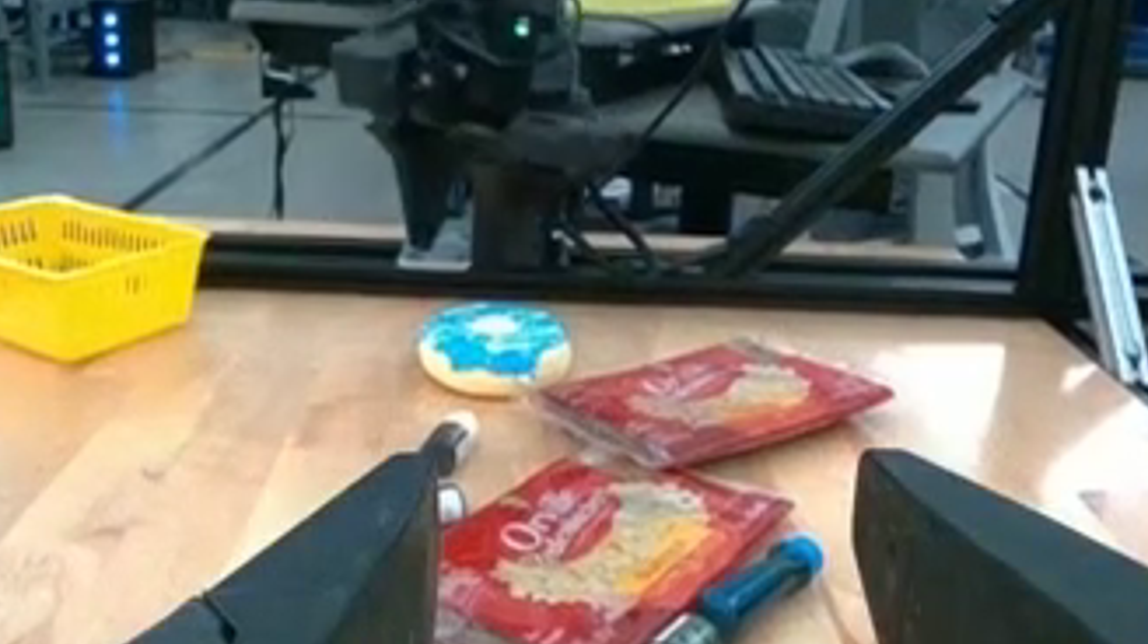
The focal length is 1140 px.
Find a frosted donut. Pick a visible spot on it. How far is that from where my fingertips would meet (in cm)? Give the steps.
Where the fingertips would meet: pixel (643, 490), depth ≈ 11.0 cm
Frosted donut: pixel (495, 344), depth ≈ 61.7 cm
Forward = object depth - fingertip depth = 61.7 - 11.0 = 50.7 cm
Right of the fingertips ≈ -3.3 cm
Down from the fingertips ≈ 0.9 cm
Total distance = sqrt(forward^2 + right^2 + down^2) = sqrt(50.7^2 + (-3.3)^2 + 0.9^2) = 50.8 cm
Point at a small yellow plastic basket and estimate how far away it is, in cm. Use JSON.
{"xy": [33, 285], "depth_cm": 60.8}
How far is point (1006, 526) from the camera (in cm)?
8.6
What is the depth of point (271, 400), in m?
0.587
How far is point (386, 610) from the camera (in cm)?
8.2
